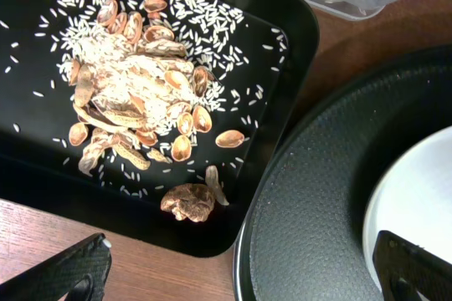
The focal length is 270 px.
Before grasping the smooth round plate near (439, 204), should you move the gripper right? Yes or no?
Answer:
yes
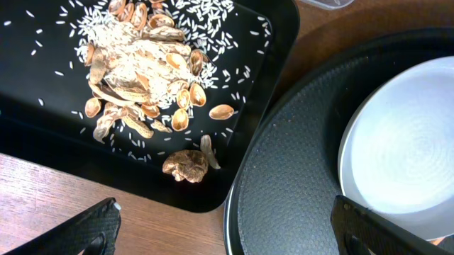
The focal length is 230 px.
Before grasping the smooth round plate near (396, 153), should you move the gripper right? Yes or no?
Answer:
yes
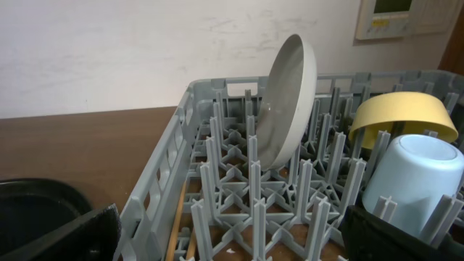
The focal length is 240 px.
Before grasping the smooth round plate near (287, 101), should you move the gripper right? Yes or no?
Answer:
yes
